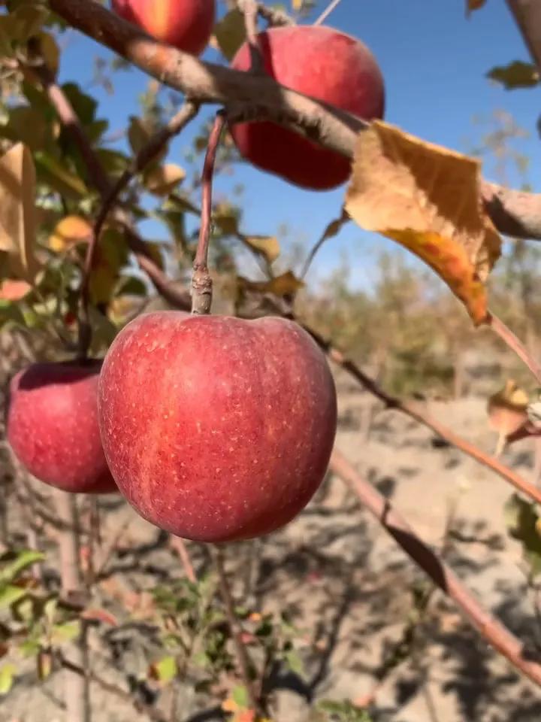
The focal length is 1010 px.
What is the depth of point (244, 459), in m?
0.338
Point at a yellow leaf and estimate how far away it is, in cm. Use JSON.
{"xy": [426, 208], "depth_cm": 29.3}
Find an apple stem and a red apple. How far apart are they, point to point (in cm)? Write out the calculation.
Apple stem: at (205, 226), depth ≈ 33.8 cm
Red apple: at (217, 421), depth ≈ 33.7 cm
Gap in the image plane ≈ 6.5 cm
Depth gap = 33.8 - 33.7 = 0.1 cm
Straight-line distance = sqrt(gap in the image plane^2 + depth gap^2) = sqrt(6.5^2 + 0.1^2) = 6.5 cm
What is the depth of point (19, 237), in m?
0.417
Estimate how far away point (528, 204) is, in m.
0.341
